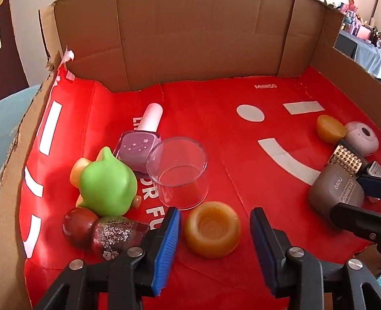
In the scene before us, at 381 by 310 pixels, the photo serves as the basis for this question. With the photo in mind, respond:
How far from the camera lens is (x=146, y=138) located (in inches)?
6.17

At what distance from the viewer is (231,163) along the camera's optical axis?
6.45 inches

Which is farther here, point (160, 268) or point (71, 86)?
point (71, 86)

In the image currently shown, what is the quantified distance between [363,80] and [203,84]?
0.215 m

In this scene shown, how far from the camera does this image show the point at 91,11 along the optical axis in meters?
0.150

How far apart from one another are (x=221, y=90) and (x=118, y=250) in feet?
0.679

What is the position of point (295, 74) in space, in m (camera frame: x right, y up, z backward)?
(0.164, 0.130, -0.274)

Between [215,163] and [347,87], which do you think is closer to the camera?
[215,163]

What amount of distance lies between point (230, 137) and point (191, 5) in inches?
5.85

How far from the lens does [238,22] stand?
0.200 meters

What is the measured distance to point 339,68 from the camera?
21.2 centimetres

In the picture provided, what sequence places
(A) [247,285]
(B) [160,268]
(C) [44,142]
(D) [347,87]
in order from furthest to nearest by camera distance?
1. (D) [347,87]
2. (C) [44,142]
3. (A) [247,285]
4. (B) [160,268]

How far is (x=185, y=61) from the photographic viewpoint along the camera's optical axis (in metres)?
0.228

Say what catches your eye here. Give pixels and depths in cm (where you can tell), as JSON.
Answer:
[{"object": "white cap", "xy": [151, 117], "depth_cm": 17.9}, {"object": "clear glass cup", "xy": [180, 176]}, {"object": "green rubber frog toy", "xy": [108, 184], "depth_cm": 10.8}, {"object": "amber ring-shaped soap", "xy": [212, 229]}, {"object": "glittery nail polish bottle", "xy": [117, 235], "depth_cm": 9.8}, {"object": "red paper sheet", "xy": [216, 136], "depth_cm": 18.5}]

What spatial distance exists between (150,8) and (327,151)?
240 millimetres

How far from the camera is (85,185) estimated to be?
108 mm

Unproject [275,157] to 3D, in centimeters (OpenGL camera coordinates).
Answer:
(7.5, -0.2, -16.9)

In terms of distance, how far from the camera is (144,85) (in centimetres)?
23.6
